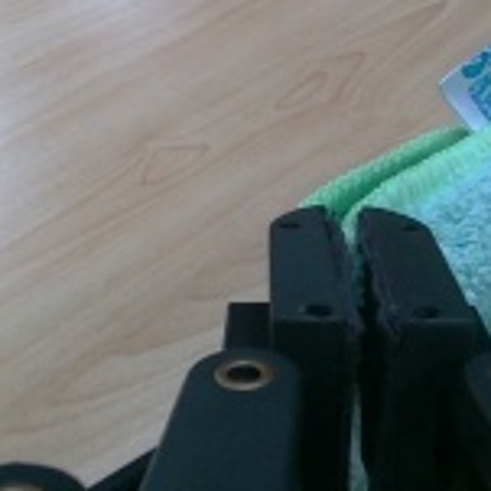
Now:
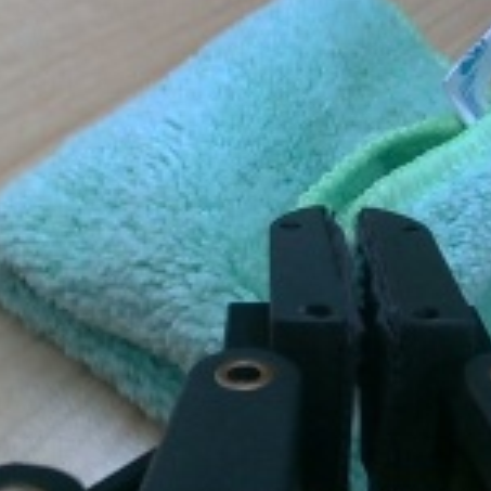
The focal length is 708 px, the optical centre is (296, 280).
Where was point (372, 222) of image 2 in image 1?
on the gripper
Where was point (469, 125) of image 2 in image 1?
moved
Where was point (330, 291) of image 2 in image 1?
on the gripper
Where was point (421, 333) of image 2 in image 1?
on the gripper
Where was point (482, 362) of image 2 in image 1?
on the gripper
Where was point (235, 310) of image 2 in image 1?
on the gripper
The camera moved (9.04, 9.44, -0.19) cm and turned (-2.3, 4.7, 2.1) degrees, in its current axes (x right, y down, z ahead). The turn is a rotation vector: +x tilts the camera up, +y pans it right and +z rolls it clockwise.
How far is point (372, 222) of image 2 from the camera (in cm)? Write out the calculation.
Match in image 1: it moves with the camera, so can't triangulate
Depth ≈ 10.4 cm
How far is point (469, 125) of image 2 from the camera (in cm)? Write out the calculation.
Match in image 1: it moved, so can't triangulate
Depth ≈ 15.0 cm
